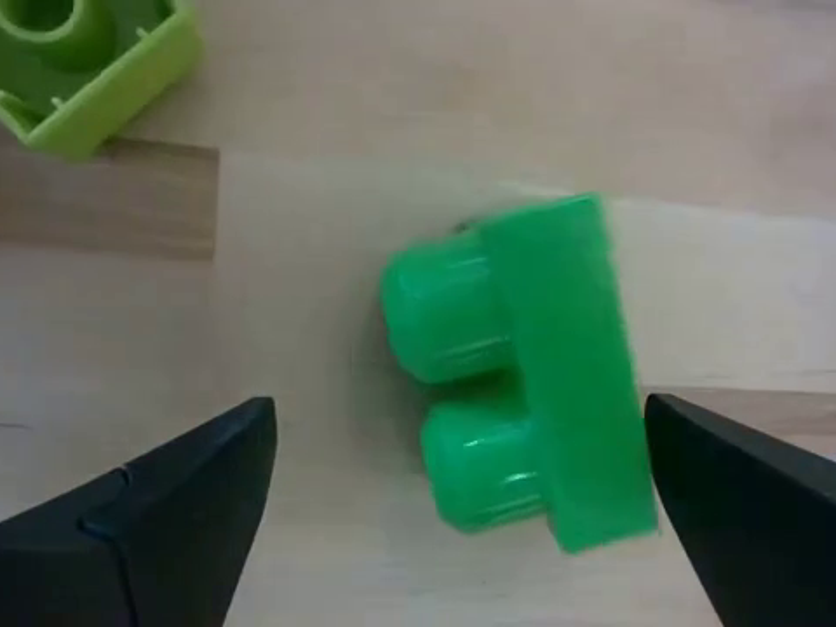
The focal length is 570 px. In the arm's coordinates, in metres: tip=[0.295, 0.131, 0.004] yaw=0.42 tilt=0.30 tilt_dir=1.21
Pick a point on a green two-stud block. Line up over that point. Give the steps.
Green two-stud block: at (530, 384)
Spot straight below the gripper: (464, 417)
Offset right in the picture ≈ 0.009 m
Offset up in the picture ≈ 0.008 m
Picture right, in the arm's axes = (cos(yaw), sin(yaw)) = (cos(0.42), sin(0.42)) = (0.913, 0.408)
Picture up, in the arm's axes = (-sin(yaw), cos(yaw)) = (-0.408, 0.913)
Move = offset right × picture right + offset up × picture up = 0.009 × (0.913, 0.408) + 0.008 × (-0.408, 0.913) = (0.005, 0.011) m
Target = tip + move = (0.295, 0.131) + (0.005, 0.011) = (0.300, 0.142) m
Distance to move = √(0.005² + 0.011²) = 0.012 m
Already lined up (within 0.02 m)? 0.012 < 0.02, so yes
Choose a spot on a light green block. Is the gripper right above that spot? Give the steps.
Light green block: at (60, 61)
Spot straight below the gripper: (464, 417)
Offset right in the picture ≈ -0.068 m
Offset up in the picture ≈ 0.062 m
Picture right, in the arm's axes = (cos(yaw), sin(yaw)) = (cos(0.42), sin(0.42)) = (0.913, 0.408)
Picture up, in the arm's axes = (-sin(yaw), cos(yaw)) = (-0.408, 0.913)
Move = offset right × picture right + offset up × picture up = -0.068 × (0.913, 0.408) + 0.062 × (-0.408, 0.913) = (-0.087, 0.029) m
Target = tip + move = (0.295, 0.131) + (-0.087, 0.029) = (0.208, 0.160) m
Distance to move = √((-0.087)² + 0.029²) = 0.092 m
Lined up (within 0.02 m)? 0.092 ≥ 0.02, so no
